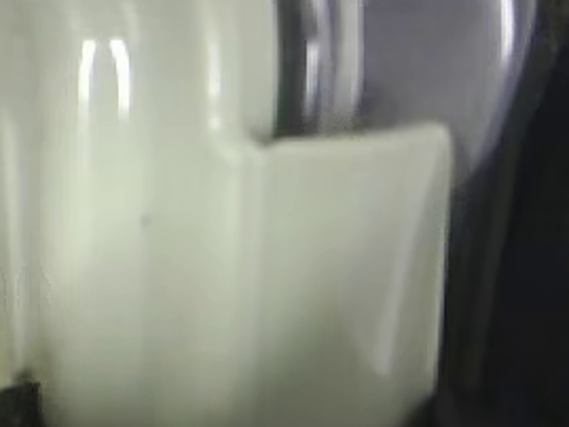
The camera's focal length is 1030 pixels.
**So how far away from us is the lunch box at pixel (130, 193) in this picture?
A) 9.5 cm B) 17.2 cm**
A)

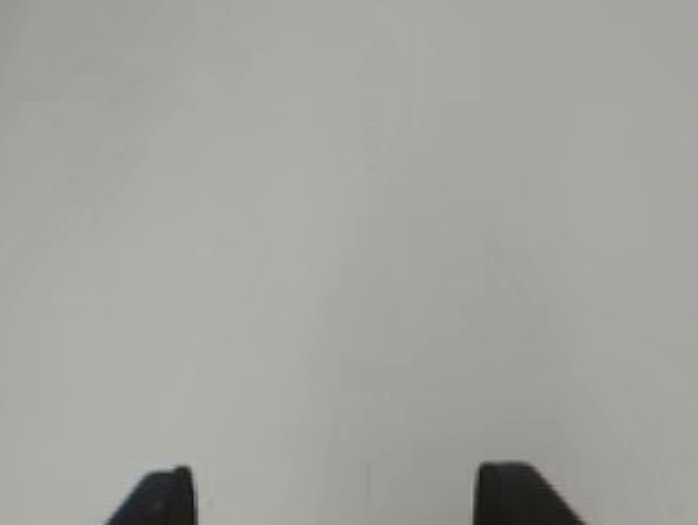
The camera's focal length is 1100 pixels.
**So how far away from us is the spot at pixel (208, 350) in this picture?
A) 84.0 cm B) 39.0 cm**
B)

